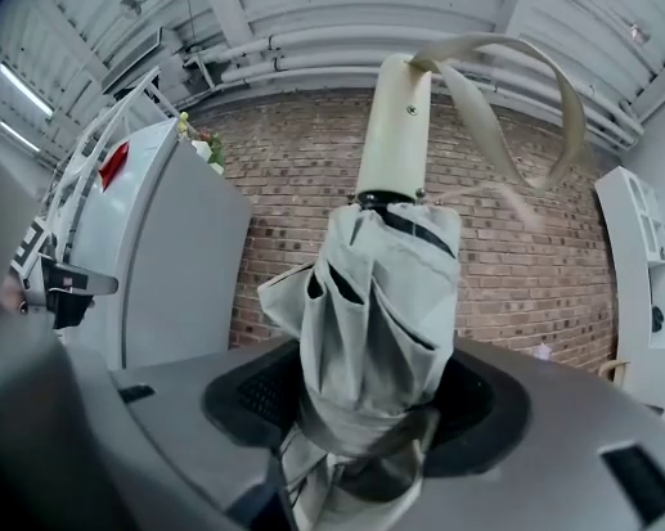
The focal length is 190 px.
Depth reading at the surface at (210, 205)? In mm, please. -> roughly 681 millimetres
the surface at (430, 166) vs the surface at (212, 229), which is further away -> the surface at (430, 166)
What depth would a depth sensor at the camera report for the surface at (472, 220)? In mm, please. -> roughly 835 millimetres
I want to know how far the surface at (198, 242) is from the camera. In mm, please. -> roughly 656 millimetres
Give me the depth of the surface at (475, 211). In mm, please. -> roughly 840 millimetres
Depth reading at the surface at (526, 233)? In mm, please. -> roughly 760 millimetres
